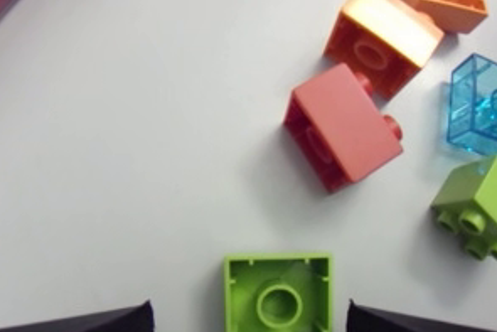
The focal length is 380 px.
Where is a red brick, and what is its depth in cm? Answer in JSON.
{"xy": [341, 125], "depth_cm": 10.2}
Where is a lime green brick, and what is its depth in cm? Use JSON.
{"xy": [277, 305], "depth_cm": 11.9}
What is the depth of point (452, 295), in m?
0.13
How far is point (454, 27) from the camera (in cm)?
12.8
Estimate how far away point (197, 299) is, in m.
0.13
